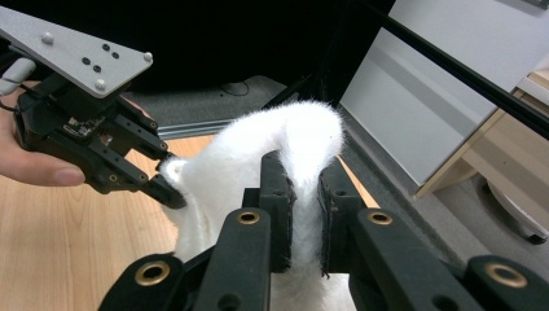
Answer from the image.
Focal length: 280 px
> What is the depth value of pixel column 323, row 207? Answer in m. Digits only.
0.087
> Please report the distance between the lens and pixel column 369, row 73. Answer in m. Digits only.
1.574
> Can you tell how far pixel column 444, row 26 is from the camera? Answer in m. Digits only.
1.185
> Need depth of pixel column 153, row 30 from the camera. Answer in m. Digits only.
1.294
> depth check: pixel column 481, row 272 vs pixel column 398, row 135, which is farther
pixel column 398, row 135
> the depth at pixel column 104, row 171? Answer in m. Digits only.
0.208
